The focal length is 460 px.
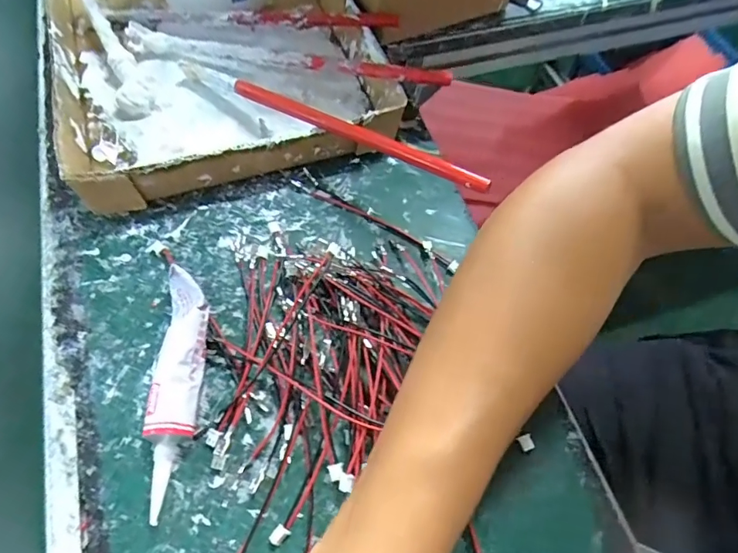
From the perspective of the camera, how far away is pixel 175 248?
31.0 cm

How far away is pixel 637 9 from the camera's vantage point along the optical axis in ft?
1.502

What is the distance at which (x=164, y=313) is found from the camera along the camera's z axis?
288 millimetres

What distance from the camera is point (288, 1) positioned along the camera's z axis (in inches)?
18.10

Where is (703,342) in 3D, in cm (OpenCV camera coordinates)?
(34.3, 6.8, 47.2)

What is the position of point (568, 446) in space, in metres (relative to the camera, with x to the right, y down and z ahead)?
(0.114, 0.097, 0.264)

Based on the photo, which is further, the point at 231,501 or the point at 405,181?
the point at 405,181

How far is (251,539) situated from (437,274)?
0.617 ft

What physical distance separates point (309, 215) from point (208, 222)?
0.231ft

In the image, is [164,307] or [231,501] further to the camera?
[164,307]

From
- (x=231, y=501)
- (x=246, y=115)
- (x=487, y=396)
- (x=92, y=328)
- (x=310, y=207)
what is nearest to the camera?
(x=487, y=396)

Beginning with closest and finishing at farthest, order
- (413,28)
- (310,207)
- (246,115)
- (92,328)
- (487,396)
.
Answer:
(487,396) → (92,328) → (310,207) → (246,115) → (413,28)

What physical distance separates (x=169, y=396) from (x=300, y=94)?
26.3 cm

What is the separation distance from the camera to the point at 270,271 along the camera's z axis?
306mm

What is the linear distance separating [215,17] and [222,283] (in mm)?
248

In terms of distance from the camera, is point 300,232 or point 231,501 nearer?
point 231,501

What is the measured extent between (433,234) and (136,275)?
0.201 meters

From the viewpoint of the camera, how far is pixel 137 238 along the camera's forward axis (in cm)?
31.3

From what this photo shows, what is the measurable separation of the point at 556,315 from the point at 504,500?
4.60 inches

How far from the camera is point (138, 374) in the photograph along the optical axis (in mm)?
270

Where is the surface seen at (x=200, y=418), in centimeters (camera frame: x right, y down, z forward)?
(-9.5, 8.1, 26.0)

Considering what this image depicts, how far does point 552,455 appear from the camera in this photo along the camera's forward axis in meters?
0.260

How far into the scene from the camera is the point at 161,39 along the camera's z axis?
0.388 m
